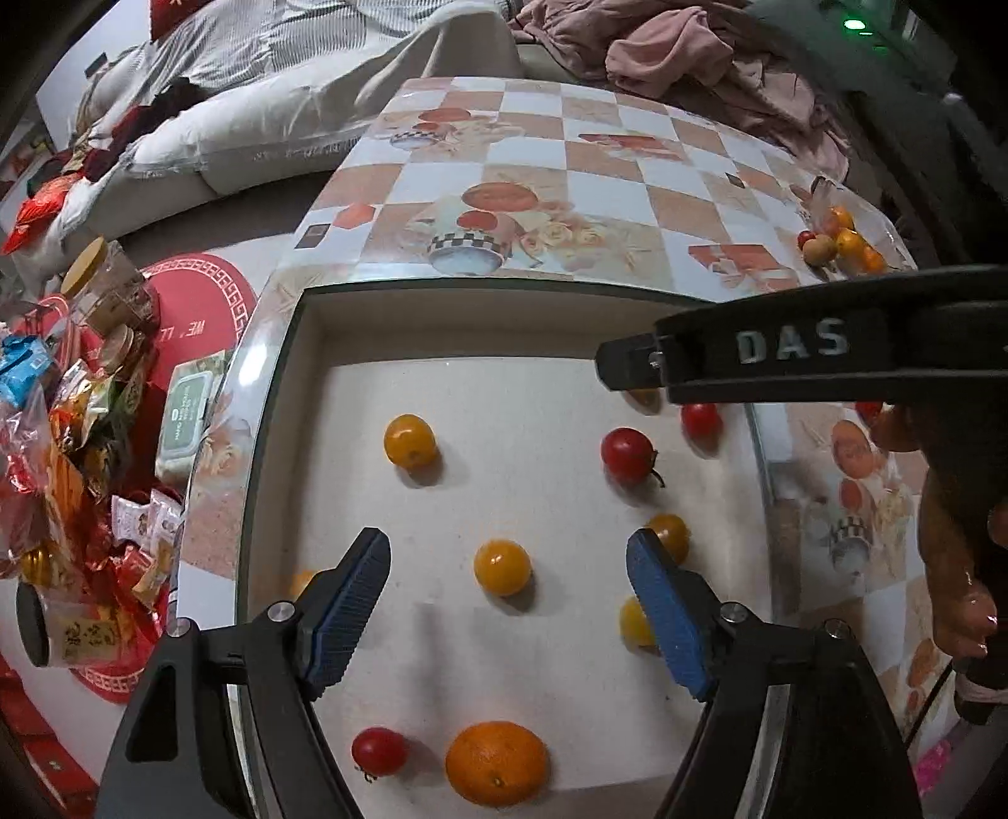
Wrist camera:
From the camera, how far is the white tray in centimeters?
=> 18.7
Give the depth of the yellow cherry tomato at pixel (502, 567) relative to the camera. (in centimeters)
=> 13.5
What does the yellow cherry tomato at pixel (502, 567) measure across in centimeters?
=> 2.1
